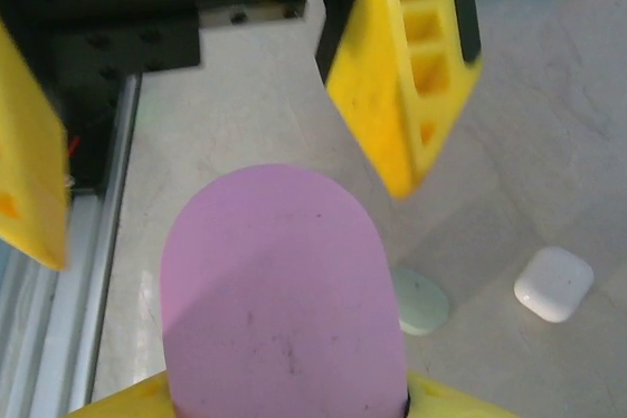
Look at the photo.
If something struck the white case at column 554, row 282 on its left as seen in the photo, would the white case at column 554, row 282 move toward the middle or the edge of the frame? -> the edge
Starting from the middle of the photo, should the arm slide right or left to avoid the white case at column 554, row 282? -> left
